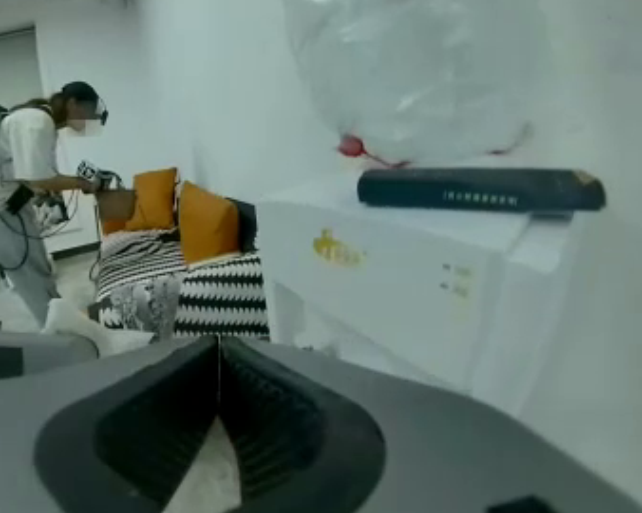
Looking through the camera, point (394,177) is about 0.21 m away.
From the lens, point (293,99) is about 0.69 m away.
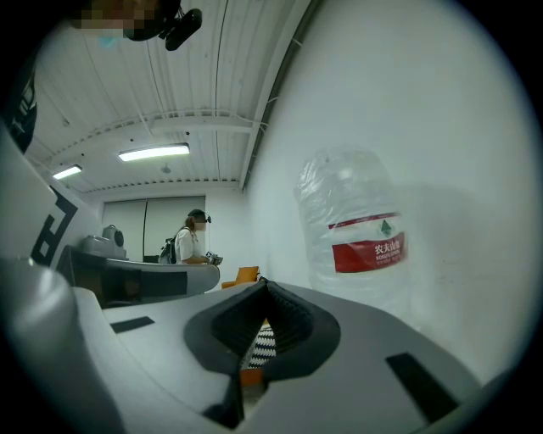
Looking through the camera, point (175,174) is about 2.41 m away.
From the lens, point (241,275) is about 2.01 m away.
